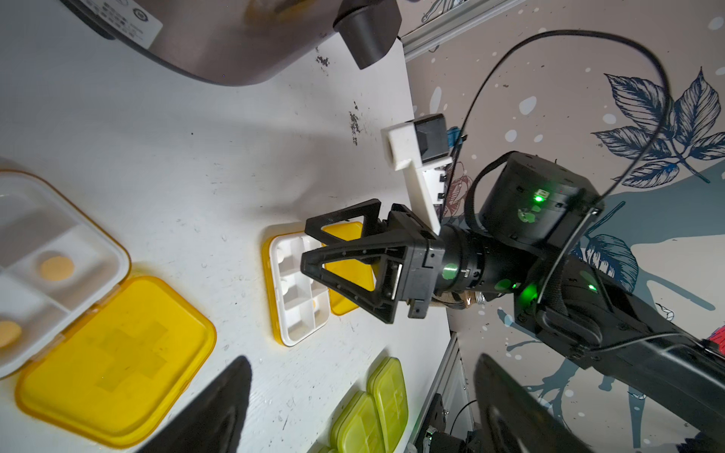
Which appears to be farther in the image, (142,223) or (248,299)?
(248,299)

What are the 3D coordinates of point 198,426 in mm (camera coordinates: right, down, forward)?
(-42, 50, 66)

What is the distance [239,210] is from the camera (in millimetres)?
220

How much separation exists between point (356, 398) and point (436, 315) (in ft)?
1.121

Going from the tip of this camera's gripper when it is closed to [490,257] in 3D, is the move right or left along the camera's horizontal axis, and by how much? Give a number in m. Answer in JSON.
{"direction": "right", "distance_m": 0.116}

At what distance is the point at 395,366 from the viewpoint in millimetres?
375

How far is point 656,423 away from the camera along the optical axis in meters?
0.505

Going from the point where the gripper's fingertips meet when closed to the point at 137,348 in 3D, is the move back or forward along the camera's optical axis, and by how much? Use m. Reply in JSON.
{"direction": "forward", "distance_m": 0.058}

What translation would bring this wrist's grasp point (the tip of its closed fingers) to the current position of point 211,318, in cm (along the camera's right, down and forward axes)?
(-11.3, 1.9, 9.7)

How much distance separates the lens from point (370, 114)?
0.428 meters

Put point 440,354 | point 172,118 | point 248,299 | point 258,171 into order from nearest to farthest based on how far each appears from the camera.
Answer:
point 172,118 < point 248,299 < point 258,171 < point 440,354

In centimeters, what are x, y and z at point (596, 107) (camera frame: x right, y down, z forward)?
(44.0, -19.8, 47.2)

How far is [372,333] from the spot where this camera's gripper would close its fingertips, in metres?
0.293

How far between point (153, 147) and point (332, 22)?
0.466ft

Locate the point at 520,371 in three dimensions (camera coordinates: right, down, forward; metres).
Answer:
(0.395, 0.347, 0.627)

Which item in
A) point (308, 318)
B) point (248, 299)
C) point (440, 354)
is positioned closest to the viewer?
point (248, 299)

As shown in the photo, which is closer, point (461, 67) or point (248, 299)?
point (248, 299)

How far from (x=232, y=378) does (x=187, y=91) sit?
8.00 inches

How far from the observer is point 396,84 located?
1.796 ft

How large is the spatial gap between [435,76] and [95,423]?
2.461 feet

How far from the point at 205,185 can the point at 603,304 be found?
0.335m

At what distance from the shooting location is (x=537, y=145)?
0.532m

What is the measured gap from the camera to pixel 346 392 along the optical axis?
12.14 inches

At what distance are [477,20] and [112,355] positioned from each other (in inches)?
30.26

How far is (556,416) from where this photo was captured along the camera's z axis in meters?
0.604

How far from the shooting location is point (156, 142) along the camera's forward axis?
0.575 feet

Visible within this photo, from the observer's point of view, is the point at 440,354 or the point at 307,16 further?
the point at 440,354
